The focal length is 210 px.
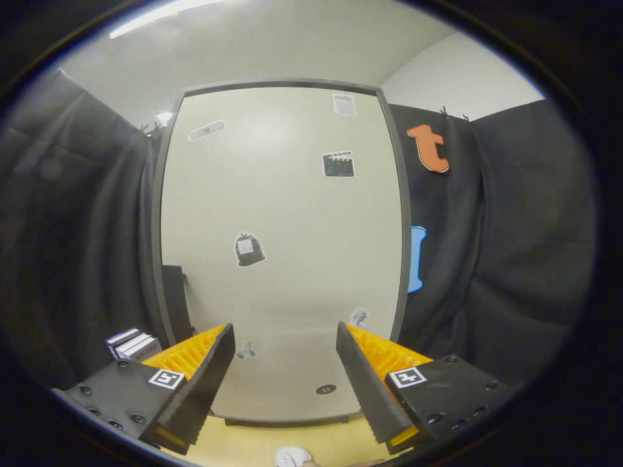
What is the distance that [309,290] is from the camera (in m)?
0.255

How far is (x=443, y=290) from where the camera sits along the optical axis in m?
0.655

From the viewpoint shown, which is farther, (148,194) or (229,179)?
(148,194)

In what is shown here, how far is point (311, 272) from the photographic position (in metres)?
0.255

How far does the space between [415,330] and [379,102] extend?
0.852 metres

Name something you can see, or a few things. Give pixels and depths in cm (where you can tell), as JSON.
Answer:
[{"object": "shoe cabinet door", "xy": [280, 247], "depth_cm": 25.2}, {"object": "white shoe", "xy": [293, 456]}, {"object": "light wooden floor", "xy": [254, 445]}]

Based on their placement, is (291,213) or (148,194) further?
(148,194)

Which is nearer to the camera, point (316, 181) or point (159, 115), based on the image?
point (316, 181)

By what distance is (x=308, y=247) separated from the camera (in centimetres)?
25.6

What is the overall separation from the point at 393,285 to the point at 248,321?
0.200m

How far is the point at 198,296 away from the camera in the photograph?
0.782 feet

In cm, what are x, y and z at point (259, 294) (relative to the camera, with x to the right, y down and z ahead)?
(-6.3, 8.6, 24.8)

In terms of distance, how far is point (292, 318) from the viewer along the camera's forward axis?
0.252 metres

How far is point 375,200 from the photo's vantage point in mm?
264

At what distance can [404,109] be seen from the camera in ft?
2.178

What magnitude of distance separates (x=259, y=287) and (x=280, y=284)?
2.7cm

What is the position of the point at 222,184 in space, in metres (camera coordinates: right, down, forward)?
(-0.110, -0.072, 0.245)

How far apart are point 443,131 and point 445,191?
298mm
